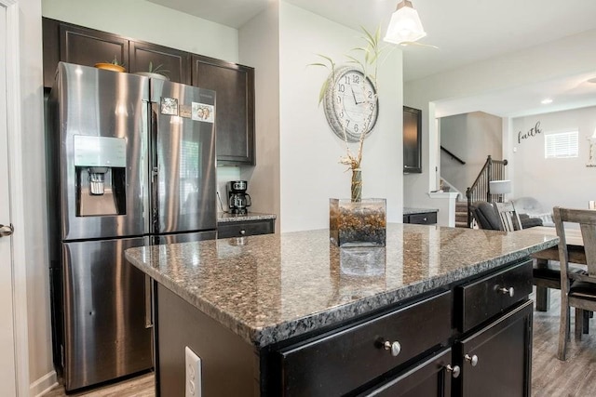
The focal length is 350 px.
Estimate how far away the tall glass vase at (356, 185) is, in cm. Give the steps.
Edge pixels: (356, 168), (356, 201)
True span ≈ 12.1 cm
Span in pixels = 201 - 168 = 33 px
Depth = focal length × true span / span in pixels = 350 × 12.1 / 33 = 128.3 cm
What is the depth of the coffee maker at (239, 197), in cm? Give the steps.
Edge pixels: (239, 180), (239, 214)
True span ≈ 31.5 cm
Span in pixels = 214 - 180 = 34 px
Depth = focal length × true span / span in pixels = 350 × 31.5 / 34 = 324.3 cm
